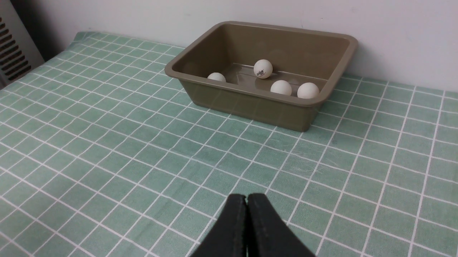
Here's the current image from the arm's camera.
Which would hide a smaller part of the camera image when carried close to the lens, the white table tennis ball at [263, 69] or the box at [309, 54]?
the white table tennis ball
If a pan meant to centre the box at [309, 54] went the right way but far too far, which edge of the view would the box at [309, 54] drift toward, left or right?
left
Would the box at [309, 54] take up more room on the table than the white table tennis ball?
yes
